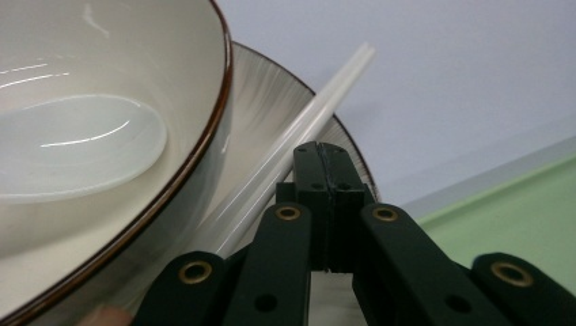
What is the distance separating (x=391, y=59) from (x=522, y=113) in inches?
3.52

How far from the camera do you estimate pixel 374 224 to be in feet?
0.22

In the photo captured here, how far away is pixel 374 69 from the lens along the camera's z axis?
0.18 meters

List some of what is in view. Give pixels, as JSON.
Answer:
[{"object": "white spoon", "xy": [75, 146]}, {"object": "brown-rimmed bowl", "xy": [136, 41]}, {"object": "ribbed plate", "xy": [272, 95]}]

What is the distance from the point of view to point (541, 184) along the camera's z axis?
0.15 metres

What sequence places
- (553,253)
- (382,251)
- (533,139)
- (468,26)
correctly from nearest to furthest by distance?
(382,251), (553,253), (533,139), (468,26)

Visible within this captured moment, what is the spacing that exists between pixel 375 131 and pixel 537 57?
0.552ft

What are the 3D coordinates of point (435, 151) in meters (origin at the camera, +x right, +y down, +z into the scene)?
(0.080, -0.006, 0.159)

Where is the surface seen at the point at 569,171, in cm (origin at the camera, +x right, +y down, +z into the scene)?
(15.4, 0.5, 16.0)

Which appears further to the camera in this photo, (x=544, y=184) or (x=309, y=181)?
(x=544, y=184)

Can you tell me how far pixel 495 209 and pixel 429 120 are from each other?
5.8cm

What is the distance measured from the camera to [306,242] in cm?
6.2

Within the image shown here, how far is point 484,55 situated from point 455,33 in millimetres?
26

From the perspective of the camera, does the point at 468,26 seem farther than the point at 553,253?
Yes

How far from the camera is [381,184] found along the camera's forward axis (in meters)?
0.14

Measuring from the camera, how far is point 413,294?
0.05m

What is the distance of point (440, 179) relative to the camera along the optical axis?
0.15 meters

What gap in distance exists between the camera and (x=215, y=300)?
5.2 centimetres
